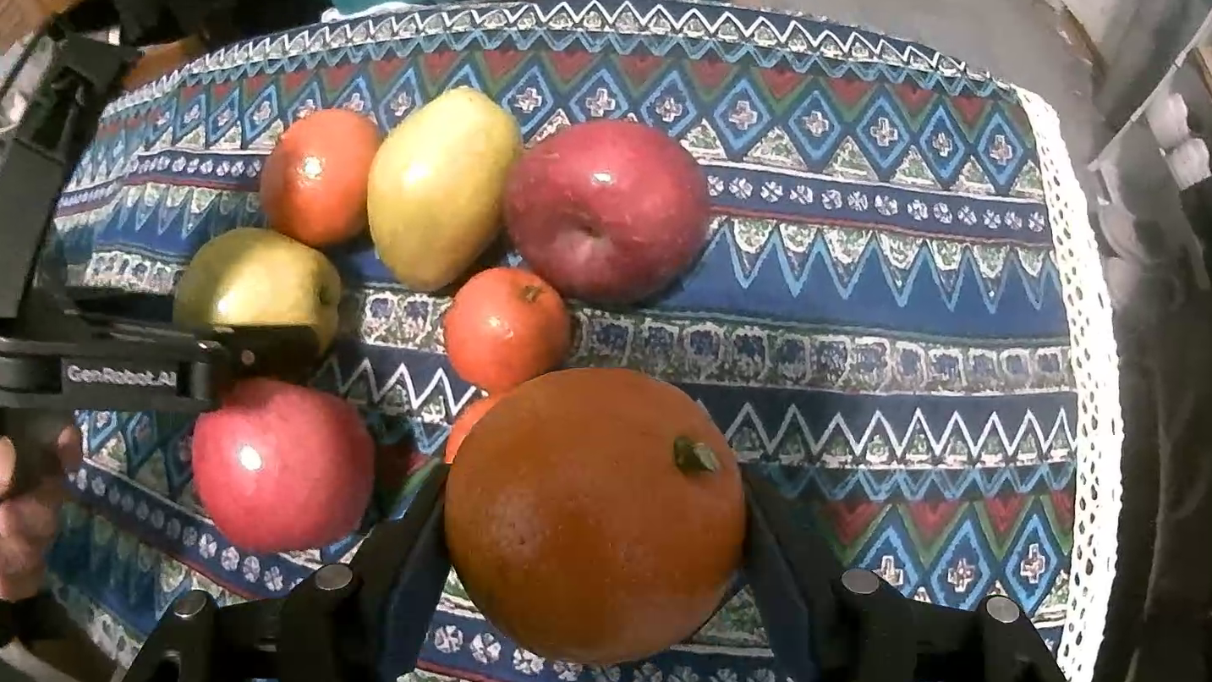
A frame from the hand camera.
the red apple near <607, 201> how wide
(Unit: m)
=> 0.069 m
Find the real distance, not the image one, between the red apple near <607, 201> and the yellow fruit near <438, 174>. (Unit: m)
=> 0.065 m
